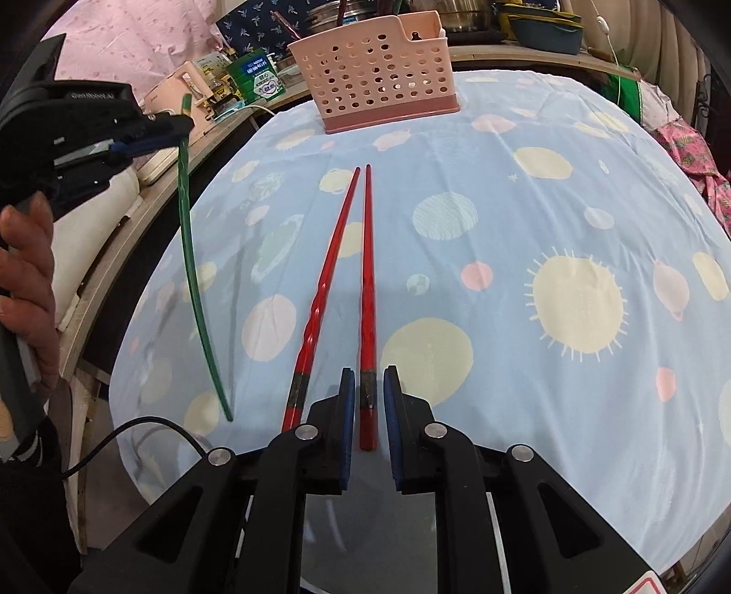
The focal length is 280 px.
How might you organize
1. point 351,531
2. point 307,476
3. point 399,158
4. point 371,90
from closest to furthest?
point 307,476
point 351,531
point 399,158
point 371,90

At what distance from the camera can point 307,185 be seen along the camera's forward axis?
260mm

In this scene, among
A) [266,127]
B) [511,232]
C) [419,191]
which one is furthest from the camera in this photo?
[266,127]

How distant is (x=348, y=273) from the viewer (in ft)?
0.596

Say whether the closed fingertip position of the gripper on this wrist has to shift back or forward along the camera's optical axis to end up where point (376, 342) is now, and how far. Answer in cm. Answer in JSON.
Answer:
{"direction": "forward", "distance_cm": 2.1}

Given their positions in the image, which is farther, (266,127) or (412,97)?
(266,127)

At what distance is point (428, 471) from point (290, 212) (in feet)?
0.781

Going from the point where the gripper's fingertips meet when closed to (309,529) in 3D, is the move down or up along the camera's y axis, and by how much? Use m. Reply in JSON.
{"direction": "down", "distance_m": 0.073}

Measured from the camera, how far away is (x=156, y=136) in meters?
0.116

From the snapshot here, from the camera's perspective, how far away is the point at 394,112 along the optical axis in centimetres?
29.4

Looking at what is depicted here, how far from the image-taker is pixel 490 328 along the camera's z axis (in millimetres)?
135

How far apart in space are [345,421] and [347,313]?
8.7 centimetres

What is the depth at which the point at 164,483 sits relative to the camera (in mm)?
137

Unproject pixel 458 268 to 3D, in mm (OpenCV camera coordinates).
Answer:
(53, -23, 158)

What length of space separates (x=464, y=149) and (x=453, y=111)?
0.110 m

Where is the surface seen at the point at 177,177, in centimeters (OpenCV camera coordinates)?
(-35.2, -24.0, 39.7)

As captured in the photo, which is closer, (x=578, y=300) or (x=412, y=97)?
(x=578, y=300)

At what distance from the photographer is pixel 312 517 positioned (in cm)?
11.0

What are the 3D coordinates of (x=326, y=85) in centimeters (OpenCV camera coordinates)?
(-5.0, -27.4, 26.8)

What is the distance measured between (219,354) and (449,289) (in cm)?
16.1

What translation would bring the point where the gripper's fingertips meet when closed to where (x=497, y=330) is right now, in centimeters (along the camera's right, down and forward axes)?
(6.5, -2.5, 0.4)

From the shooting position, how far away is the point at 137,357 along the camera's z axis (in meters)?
0.221

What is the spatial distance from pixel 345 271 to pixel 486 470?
14.6cm

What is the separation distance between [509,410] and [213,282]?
0.809ft

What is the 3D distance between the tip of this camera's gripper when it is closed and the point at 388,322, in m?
0.039

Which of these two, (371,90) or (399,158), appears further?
(371,90)

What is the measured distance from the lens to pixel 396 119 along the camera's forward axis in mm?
293
